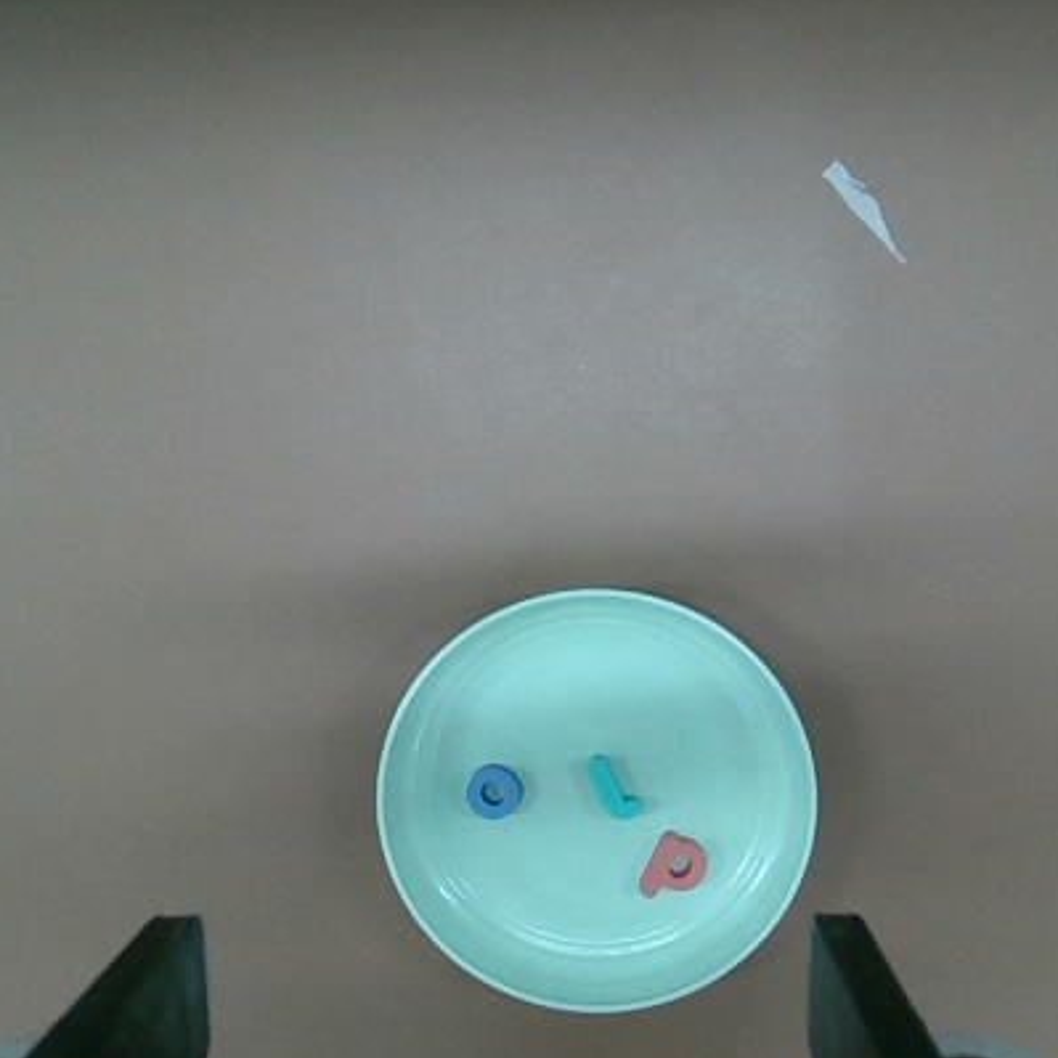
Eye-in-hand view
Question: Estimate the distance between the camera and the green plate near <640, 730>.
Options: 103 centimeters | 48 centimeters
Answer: 48 centimeters

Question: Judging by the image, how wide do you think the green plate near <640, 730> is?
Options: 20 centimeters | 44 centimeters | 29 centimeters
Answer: 20 centimeters

